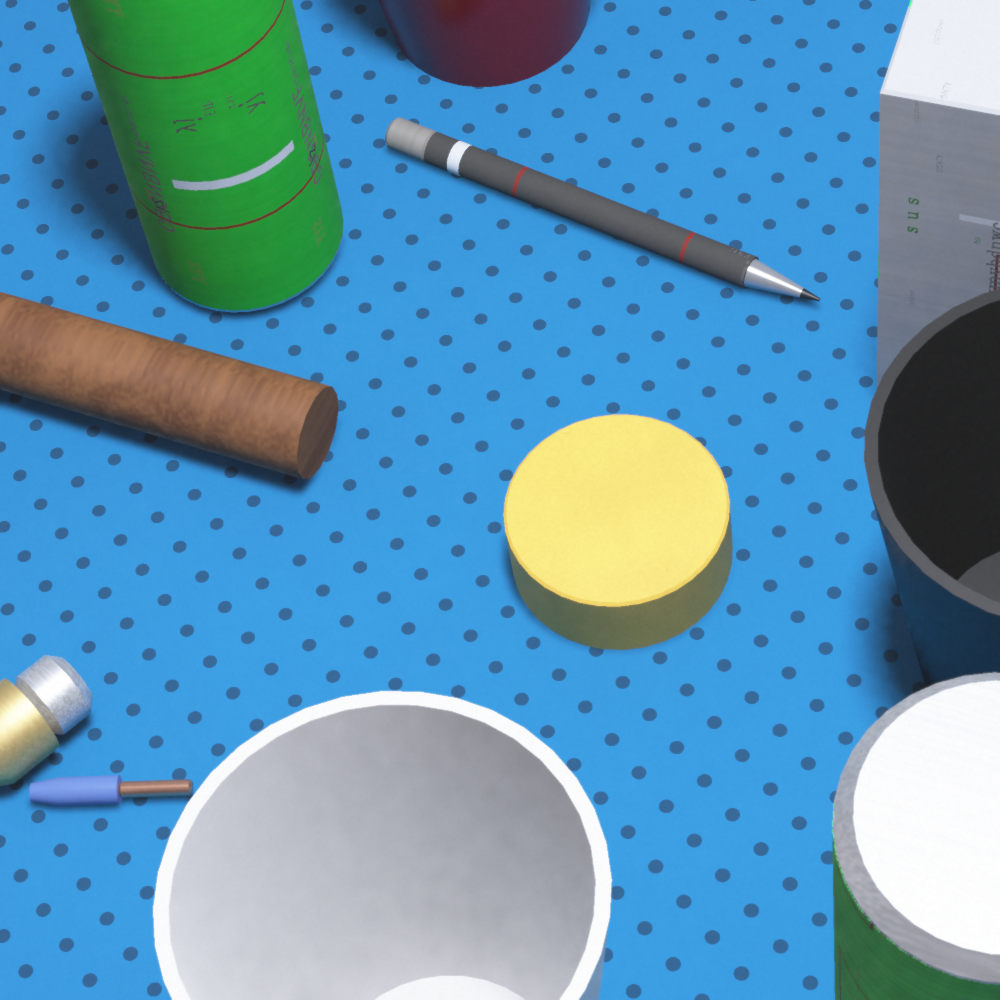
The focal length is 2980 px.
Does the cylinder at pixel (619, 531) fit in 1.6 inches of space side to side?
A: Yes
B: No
B
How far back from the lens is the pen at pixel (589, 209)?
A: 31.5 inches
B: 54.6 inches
A
